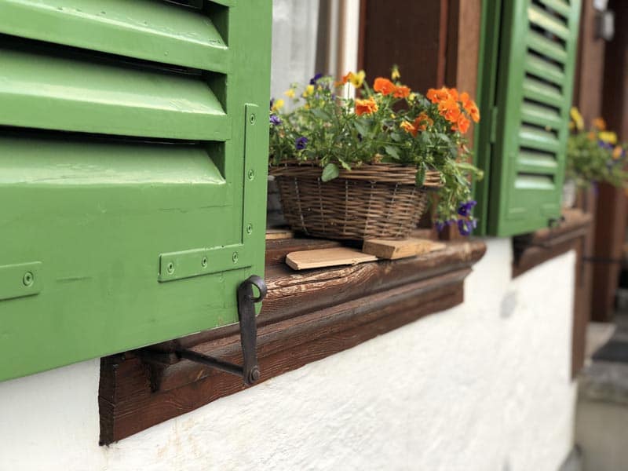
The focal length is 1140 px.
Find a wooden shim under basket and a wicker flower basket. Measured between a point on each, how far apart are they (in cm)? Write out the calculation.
Wooden shim under basket: at (326, 258), depth ≈ 187.4 cm
Wicker flower basket: at (353, 201), depth ≈ 195.8 cm
Difference in the image plane ≈ 10.8 cm
Depth difference = 195.8 − 187.4 = 8.4 cm
Distance = √(difference in the image plane² + depth difference²) = √(10.8² + 8.4²) = 13.7 cm
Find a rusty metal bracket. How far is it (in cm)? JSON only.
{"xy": [245, 335], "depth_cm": 151.8}
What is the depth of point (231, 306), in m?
1.50
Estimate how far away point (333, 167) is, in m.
1.89
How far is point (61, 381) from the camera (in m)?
1.47
